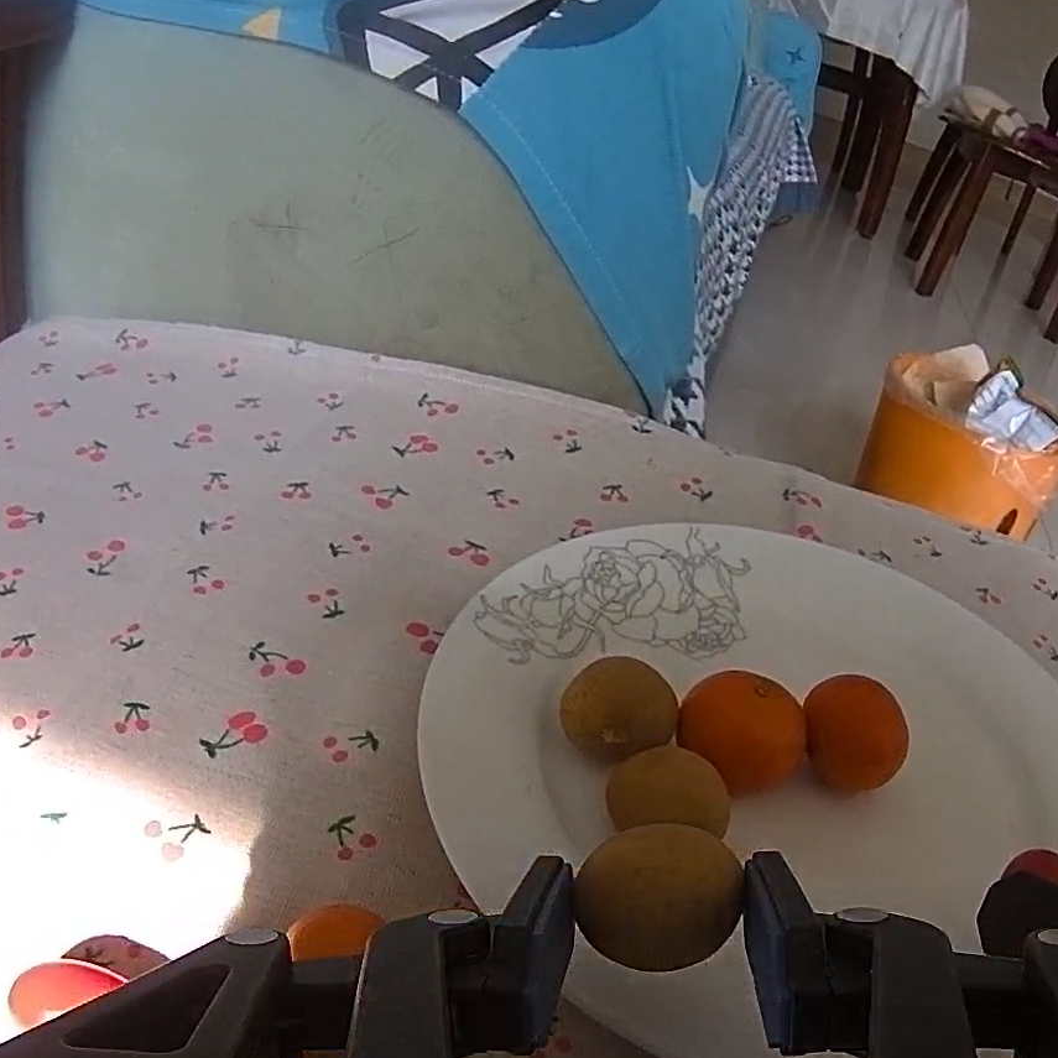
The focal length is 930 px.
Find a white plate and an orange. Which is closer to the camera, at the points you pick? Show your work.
White plate: at (1005, 772), depth ≈ 27.0 cm
Orange: at (743, 723), depth ≈ 23.0 cm
Compare the depths: 23.0 < 27.0
Answer: orange
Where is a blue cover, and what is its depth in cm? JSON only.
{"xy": [557, 1], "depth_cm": 27.4}
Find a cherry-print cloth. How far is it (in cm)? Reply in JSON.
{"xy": [104, 627], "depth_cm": 23.3}
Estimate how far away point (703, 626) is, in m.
0.294
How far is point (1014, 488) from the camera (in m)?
0.749
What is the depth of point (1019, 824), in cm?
25.4
